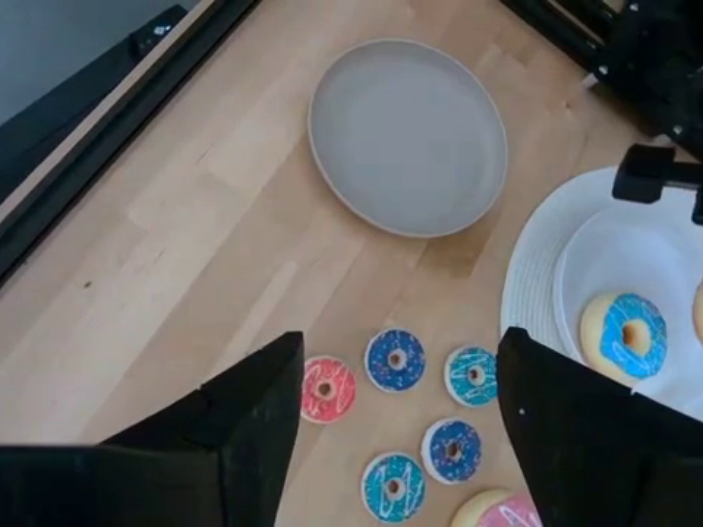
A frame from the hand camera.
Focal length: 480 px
Give the depth of the point at <356, 246> relative to the camera. Use millimeters. Leave out the unit. Answer: 398
does the point at <334, 81> exceed 300mm in distance from the camera Answer: yes
I need to know: is the point at <551, 491> over 40mm from the camera? Answer: yes
Pick the nearer of the point at <693, 415> and the point at <438, 499>. Answer: point at <438, 499>
Is the point at <681, 265> nearer to the camera than the point at <699, 293>, or the other way round? Answer: point at <699, 293>
How far apart, point to point, are the point at <438, 499> and the point at <681, 265> (millimeters)? Leave out the unit. Answer: 353
